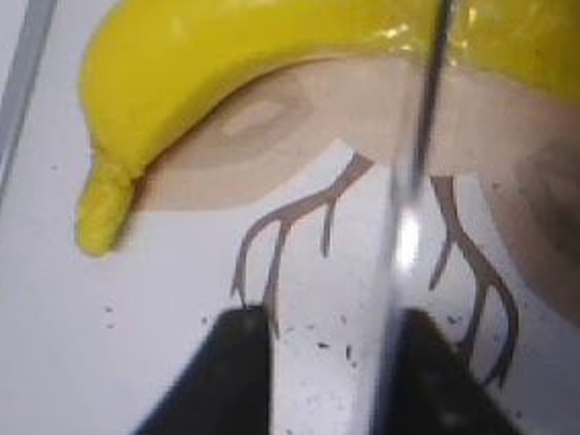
1. What depth would a depth sensor at the camera report for the point at (460, 310), in cm?
Roughly 22.8 cm.
2. How far away does the point at (527, 29) sit from the point where this was shot, in cm?
Its depth is about 20.2 cm.
3. depth from camera for the banana at (503, 56)
Answer in cm.
Close to 20.2 cm.
4. Compute the depth of the point at (578, 323) in camera coordinates. Answer in cm.
The camera is 22.0 cm from the point at (578, 323).
5. Let me know the depth of the point at (11, 236). Answer in cm.
The depth is 26.2 cm.
6. Using depth, how far is the point at (527, 29) from the banana at (503, 56), in cm?
Best guess: 0.8 cm.
